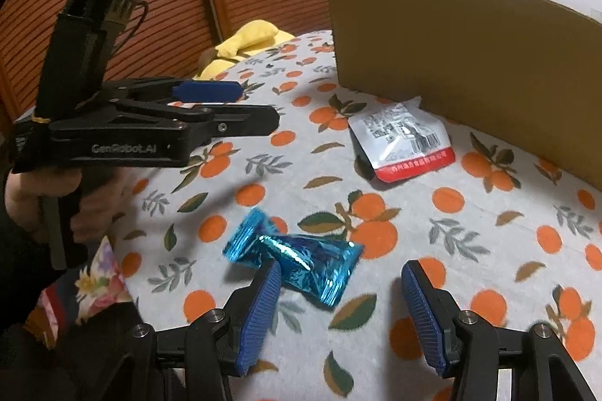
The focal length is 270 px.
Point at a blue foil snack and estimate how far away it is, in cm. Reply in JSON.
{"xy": [315, 264], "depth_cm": 12.3}
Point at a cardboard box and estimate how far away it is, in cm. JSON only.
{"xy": [508, 62], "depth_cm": 14.2}
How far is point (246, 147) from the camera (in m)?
0.208
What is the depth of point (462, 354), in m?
0.063
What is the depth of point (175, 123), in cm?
10.2
